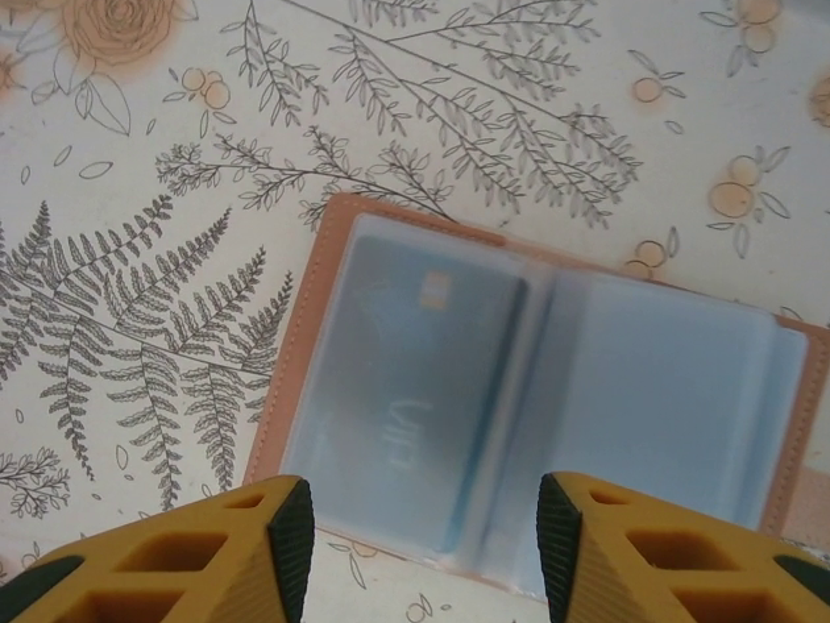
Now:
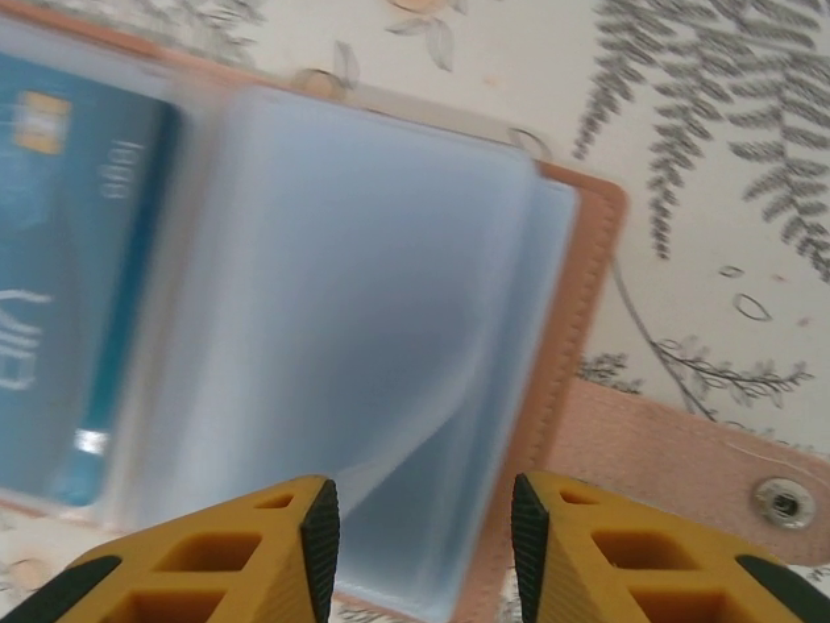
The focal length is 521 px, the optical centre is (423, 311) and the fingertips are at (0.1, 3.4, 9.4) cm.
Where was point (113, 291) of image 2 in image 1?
[481, 402]
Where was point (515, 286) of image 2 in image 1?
[763, 404]
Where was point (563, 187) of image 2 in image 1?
[795, 333]
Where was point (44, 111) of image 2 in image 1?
[433, 282]
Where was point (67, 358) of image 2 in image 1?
[445, 450]
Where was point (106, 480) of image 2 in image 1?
[463, 534]
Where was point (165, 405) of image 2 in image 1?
[512, 481]
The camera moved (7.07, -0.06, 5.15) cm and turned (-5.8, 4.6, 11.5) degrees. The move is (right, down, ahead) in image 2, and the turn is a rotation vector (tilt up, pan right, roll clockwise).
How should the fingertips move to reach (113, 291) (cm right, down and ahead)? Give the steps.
Same point in image 1: (481, 402)
Lens distortion: small
Without the rotation = (481, 402) rotated by (5.8, -4.6, -11.5) degrees = (450, 339)
Disparity in x = 450 - 113 = 337 px
Pixels from centre = 450 - 423 = 27 px
Depth = (focal length · move right - pixels from centre · move ahead) / disparity = (521 · 7.07 - 27 · 5.15) / 337 = (3683.47 - 139.05) / 337 = 3544.42 / 337 = 10.5 cm
Right of the camera = (x - centre x) · depth / focal length = (113 - 423) · 10.5 / 521 = -6.2 cm
Down from the camera = (y - centre y) · depth / focal length = (291 - 311) · 10.5 / 521 = -0.4 cm
From the fingertips = (right, down, depth) - fingertips = (-6.2, -0.4, 10.5) - (0.1, 3.4, 9.4) = (-6.3, -3.8, 1.1) cm
Would closing now pinch that exact spot? no
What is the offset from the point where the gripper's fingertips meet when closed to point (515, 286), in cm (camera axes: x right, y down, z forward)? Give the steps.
Same point in image 1: (763, 404)
Lens distortion: small
Without the rotation = (763, 404) rotated by (5.8, -4.6, -11.5) degrees = (710, 286)
Disparity in x = 710 - 515 = 195 px
Pixels from centre = 710 - 423 = 287 px
Depth = (focal length · move right - pixels from centre · move ahead) / disparity = (521 · 7.07 - 287 · 5.15) / 195 = (3683.47 - 1478.05) / 195 = 2205.42 / 195 = 11.3 cm
Right of the camera = (x - centre x) · depth / focal length = (515 - 423) · 11.3 / 521 = 2.0 cm
Down from the camera = (y - centre y) · depth / focal length = (286 - 311) · 11.3 / 521 = -0.5 cm
From the fingertips = (right, down, depth) - fingertips = (2.0, -0.5, 11.3) - (0.1, 3.4, 9.4) = (1.9, -3.9, 1.9) cm
Would closing now pinch that exact spot? no
